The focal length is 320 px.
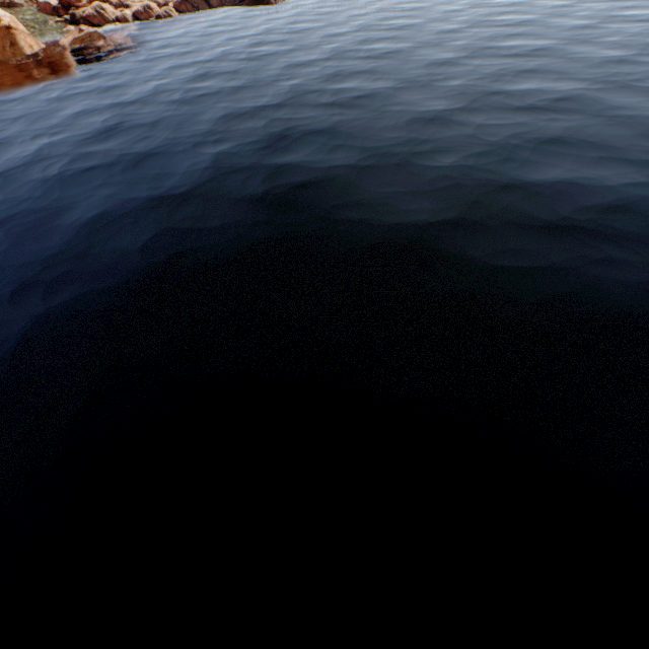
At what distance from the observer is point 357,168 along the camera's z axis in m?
25.6

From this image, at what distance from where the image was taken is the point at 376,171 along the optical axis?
990 inches

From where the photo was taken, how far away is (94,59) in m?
60.4

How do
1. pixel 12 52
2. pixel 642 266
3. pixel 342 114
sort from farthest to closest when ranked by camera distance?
pixel 12 52 > pixel 342 114 > pixel 642 266

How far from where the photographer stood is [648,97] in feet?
101

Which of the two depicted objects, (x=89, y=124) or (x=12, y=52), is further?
(x=12, y=52)

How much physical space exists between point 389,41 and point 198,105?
3660 cm

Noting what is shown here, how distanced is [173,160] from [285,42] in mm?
47676

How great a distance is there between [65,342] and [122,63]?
215 ft

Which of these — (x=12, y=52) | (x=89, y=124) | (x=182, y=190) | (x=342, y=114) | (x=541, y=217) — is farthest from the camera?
(x=12, y=52)

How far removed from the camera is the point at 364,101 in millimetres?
35469

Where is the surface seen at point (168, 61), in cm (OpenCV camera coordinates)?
(-2641, -4465, 5506)

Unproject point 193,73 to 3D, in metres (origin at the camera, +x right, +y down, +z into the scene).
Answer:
(-19.60, -37.46, 48.44)

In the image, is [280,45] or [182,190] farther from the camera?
[280,45]

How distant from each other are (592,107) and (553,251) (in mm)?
23835

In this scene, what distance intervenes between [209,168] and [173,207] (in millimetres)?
5979

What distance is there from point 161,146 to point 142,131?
5723 mm

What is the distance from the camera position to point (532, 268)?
1714 centimetres

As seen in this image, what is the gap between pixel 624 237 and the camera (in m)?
18.2

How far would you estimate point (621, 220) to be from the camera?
19188mm

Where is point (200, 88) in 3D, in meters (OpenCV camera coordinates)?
(-16.45, -31.22, 42.97)

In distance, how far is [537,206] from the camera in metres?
20.7
